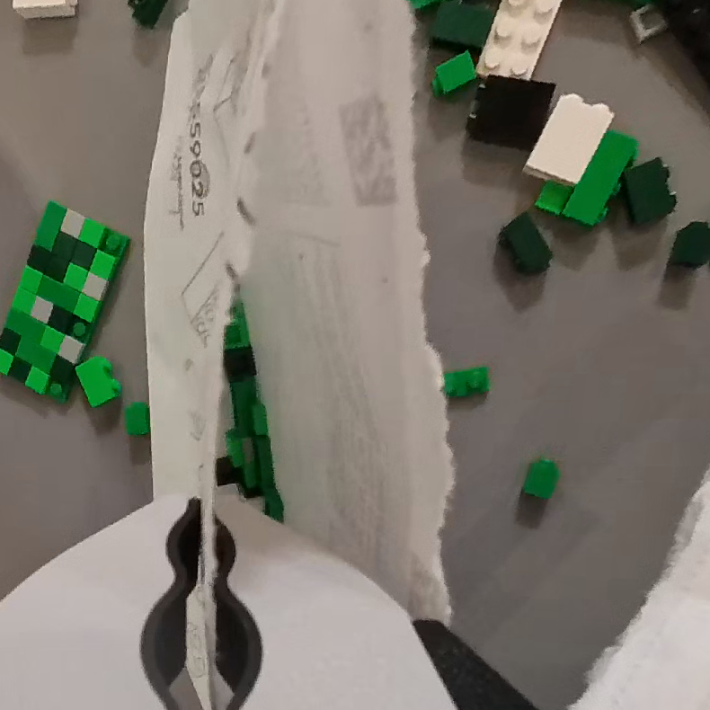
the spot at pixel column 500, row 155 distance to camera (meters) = 0.264
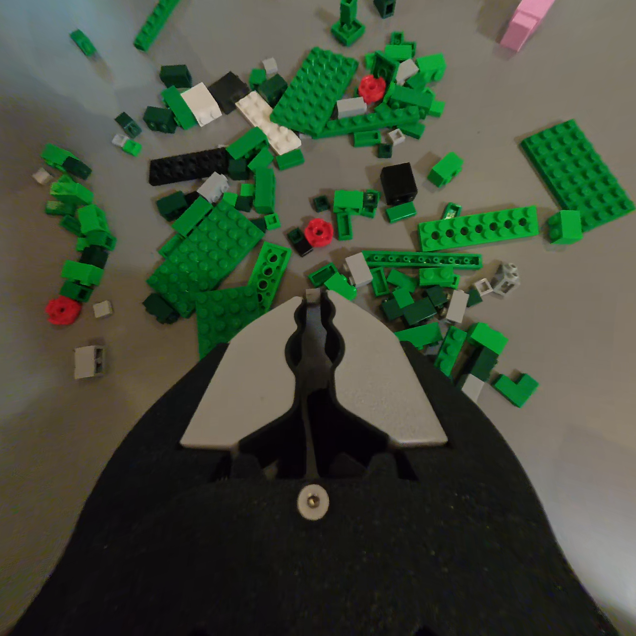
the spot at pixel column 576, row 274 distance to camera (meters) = 0.145
